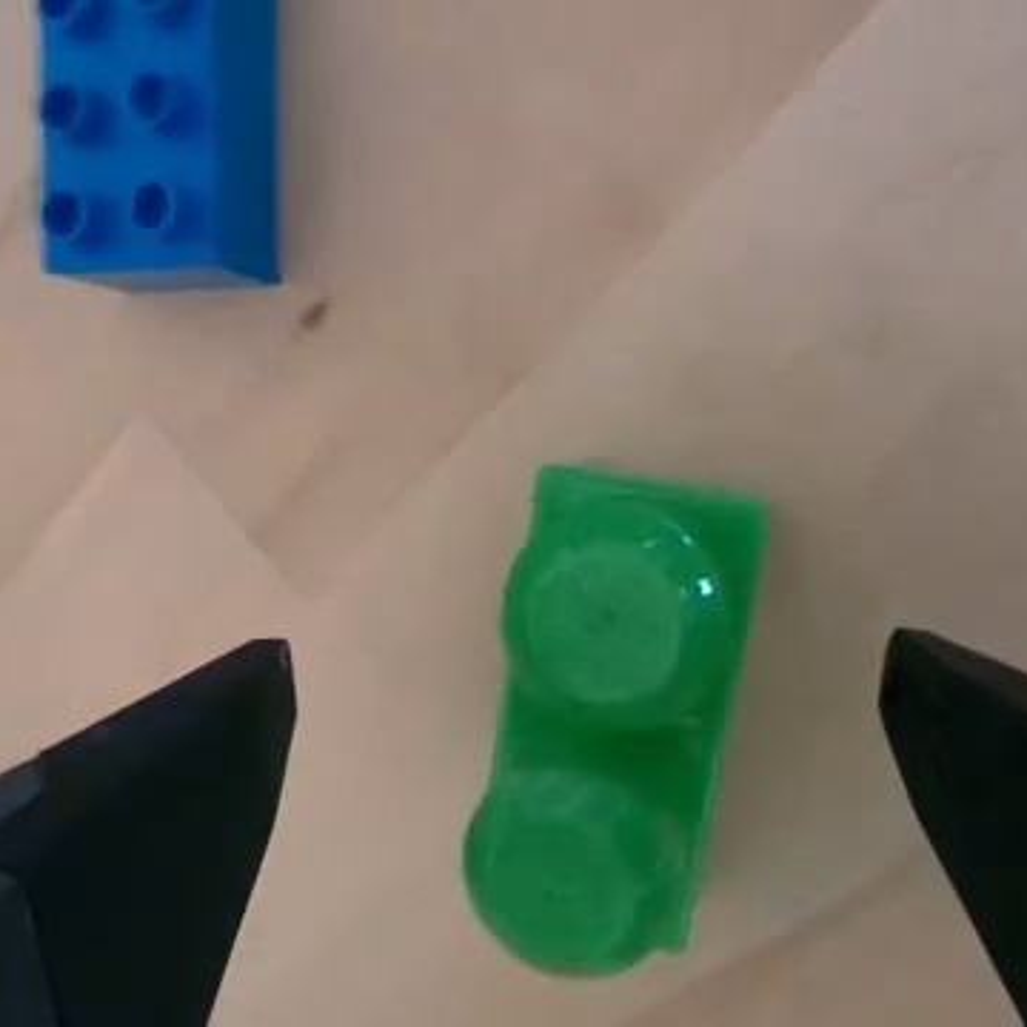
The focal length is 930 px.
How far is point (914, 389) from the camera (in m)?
0.128
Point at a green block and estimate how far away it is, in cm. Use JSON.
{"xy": [640, 566], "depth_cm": 11.0}
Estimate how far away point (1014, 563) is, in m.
0.126
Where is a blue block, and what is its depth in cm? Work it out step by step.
Pixel: (158, 67)
Edge pixels: (44, 145), (275, 145)
Size in the image = 275 - 44 = 231 px
Actual size ≈ 3.4 cm
Depth = focal length · actual size / size in the image = 930 · 3.4 / 231 = 13.7 cm
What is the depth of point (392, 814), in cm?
15.5
